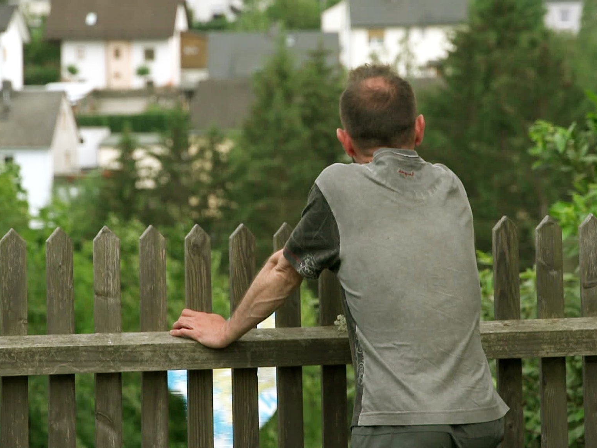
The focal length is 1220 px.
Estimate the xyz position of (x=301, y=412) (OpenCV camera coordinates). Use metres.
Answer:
(0.01, 0.60, 3.89)

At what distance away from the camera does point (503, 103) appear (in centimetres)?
3989

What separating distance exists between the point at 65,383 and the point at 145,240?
51cm

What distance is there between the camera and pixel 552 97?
40.3 metres

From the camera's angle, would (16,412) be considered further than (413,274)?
Yes

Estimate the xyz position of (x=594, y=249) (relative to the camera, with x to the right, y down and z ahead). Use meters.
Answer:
(0.95, 0.08, 3.95)

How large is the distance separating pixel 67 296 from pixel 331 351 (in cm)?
83

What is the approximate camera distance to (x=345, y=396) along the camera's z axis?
12.7ft

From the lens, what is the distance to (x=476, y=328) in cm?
321

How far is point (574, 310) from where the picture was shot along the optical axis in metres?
5.21

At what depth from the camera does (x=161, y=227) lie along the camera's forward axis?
4673cm

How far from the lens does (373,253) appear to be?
3150 mm

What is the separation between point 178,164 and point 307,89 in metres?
7.20

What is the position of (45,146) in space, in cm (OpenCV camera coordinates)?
(-1525, -466, 7322)

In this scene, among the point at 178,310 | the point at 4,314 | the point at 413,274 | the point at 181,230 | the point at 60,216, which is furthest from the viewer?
the point at 181,230

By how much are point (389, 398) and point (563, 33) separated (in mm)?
66211

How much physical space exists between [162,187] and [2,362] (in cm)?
4772

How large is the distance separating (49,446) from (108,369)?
32 cm

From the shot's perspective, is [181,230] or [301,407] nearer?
[301,407]

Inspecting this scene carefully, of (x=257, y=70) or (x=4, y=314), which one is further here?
(x=257, y=70)

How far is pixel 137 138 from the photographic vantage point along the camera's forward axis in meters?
65.1

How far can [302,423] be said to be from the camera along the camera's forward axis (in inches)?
155

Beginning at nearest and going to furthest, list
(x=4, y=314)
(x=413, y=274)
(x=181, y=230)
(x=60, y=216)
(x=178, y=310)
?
(x=413, y=274), (x=4, y=314), (x=178, y=310), (x=60, y=216), (x=181, y=230)
